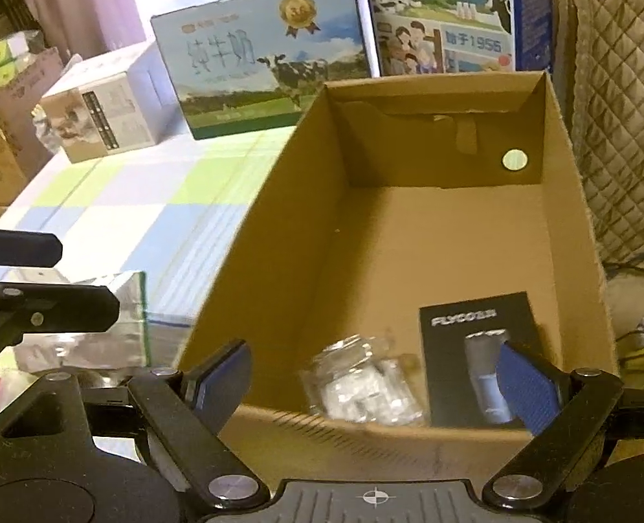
**At what distance from the camera does pixel (361,406) appear?**
32.9 cm

**At what distance from the camera does pixel (506,44) appear?**
46.3 cm

**At what distance from the camera does pixel (142,233) appear?**
56.1 cm

**At what distance from the camera does pixel (336,459) appear?**
22.5 cm

**At what distance from the camera does pixel (37,91) appear?**
125.6 cm

